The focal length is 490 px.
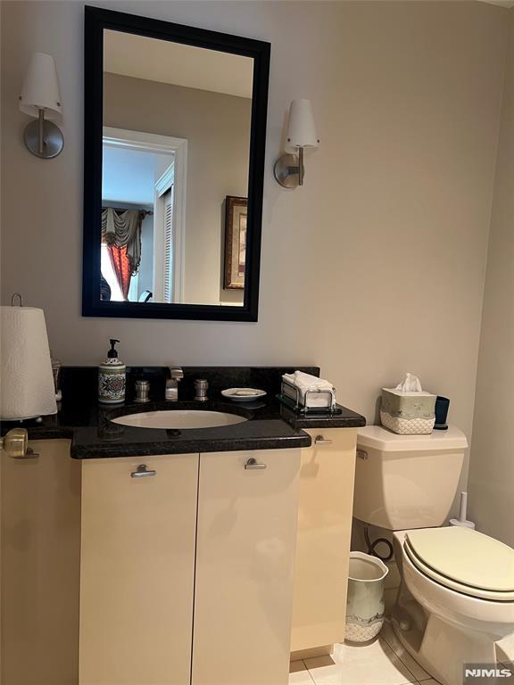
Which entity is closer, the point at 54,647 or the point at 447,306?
the point at 54,647

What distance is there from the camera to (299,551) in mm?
1580

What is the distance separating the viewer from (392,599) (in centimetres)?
207

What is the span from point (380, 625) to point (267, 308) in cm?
126

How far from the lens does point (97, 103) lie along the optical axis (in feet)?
5.28

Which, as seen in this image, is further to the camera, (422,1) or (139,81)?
(422,1)

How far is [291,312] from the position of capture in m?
1.91

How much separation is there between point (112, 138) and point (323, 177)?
79cm

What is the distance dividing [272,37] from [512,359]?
5.14 feet

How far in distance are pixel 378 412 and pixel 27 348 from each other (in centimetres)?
138

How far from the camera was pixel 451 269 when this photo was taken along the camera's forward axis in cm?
213

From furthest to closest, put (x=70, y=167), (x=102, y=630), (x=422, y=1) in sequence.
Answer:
(x=422, y=1), (x=70, y=167), (x=102, y=630)

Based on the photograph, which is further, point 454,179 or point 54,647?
point 454,179

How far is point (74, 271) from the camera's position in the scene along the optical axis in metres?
1.66

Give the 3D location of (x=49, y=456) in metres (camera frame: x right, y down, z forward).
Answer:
(-0.57, 0.31, 1.34)

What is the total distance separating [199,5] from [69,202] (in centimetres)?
82

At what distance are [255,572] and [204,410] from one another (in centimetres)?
54

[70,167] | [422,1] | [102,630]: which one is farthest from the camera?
[422,1]

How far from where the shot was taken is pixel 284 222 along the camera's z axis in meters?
1.87

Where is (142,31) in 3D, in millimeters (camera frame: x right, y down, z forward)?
(-383, -1039, 1638)

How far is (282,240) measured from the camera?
1875mm

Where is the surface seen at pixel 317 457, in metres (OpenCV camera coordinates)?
(0.19, 0.37, 1.57)

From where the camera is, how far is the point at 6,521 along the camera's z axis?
133cm
